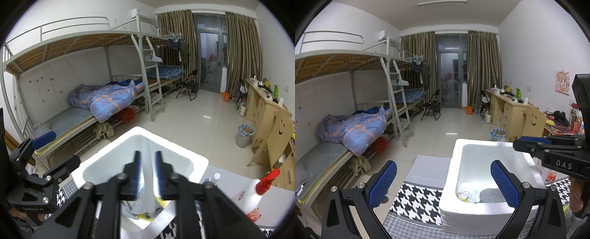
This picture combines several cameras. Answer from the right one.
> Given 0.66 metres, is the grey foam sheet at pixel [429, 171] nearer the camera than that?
Yes.
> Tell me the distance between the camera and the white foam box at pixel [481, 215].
0.11 metres from the camera.
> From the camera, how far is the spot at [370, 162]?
Close to 1.41 metres.
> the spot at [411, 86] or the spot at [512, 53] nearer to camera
It looks like the spot at [512, 53] is nearer.
